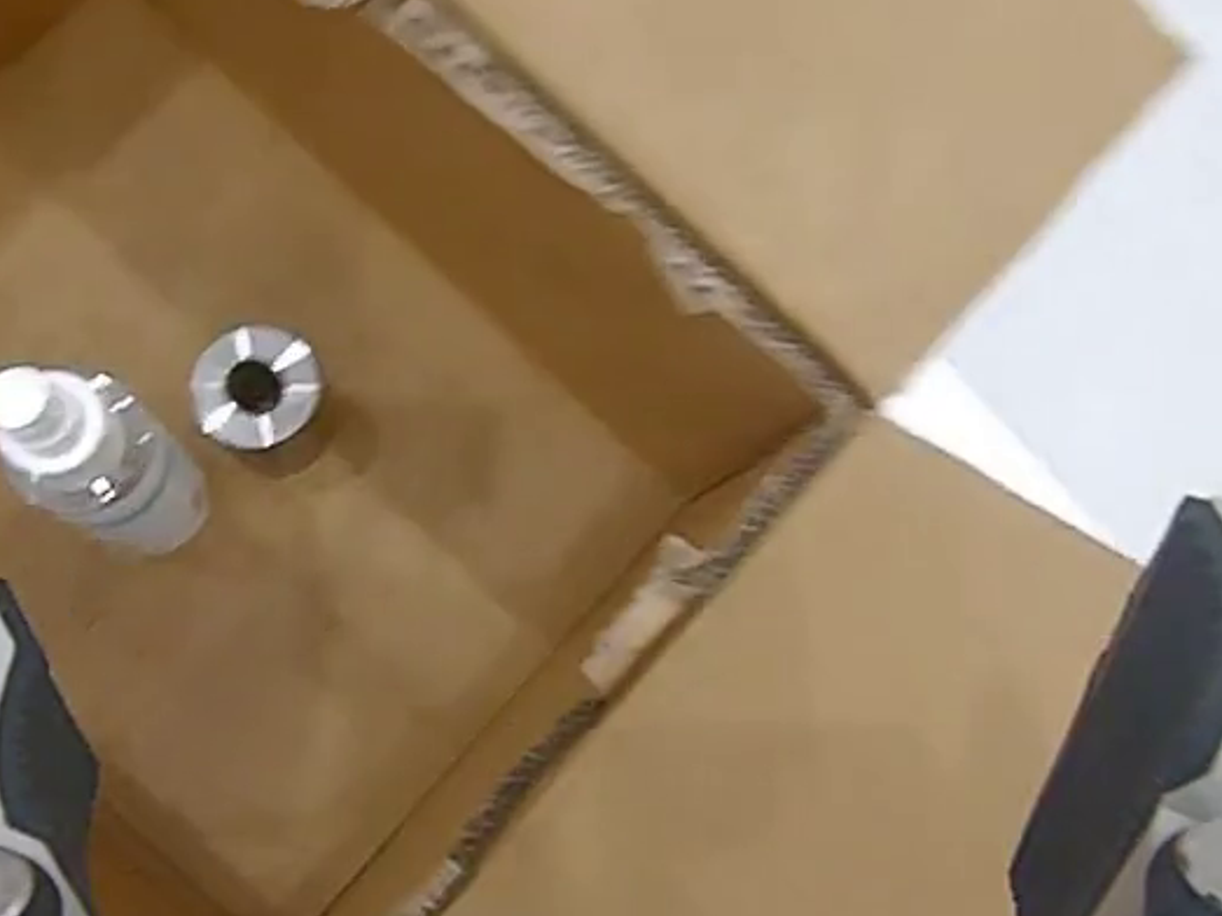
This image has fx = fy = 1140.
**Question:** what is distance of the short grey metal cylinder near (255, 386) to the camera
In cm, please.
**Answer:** It's about 36.0 cm away.

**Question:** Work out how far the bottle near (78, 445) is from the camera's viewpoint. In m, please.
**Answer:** 0.282 m or so.

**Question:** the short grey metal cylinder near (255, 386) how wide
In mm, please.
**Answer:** Around 40 mm, I'd say.

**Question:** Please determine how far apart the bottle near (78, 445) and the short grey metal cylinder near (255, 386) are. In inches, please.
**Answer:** About 3.2 in, straight-line.

